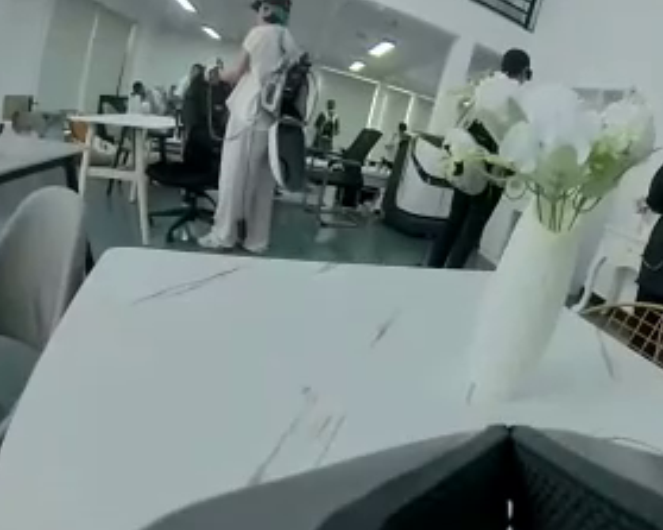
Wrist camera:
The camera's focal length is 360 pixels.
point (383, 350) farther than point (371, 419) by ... 0.1 metres
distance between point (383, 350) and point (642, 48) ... 3.3 metres
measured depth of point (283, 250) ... 2.8 metres
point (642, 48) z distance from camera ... 1.9 metres
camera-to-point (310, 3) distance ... 3.8 metres
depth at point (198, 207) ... 2.8 metres
